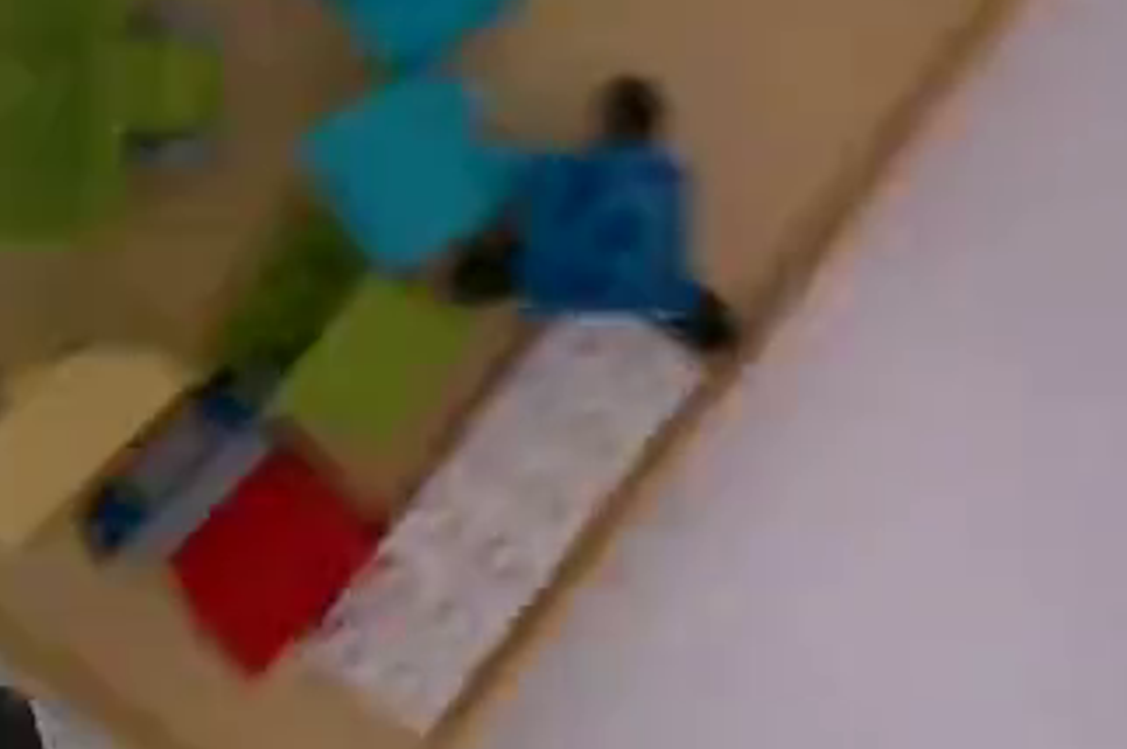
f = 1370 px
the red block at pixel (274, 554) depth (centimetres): 27
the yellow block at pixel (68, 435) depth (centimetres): 26
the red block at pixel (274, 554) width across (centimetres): 4
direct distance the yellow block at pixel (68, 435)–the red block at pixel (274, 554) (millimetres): 45
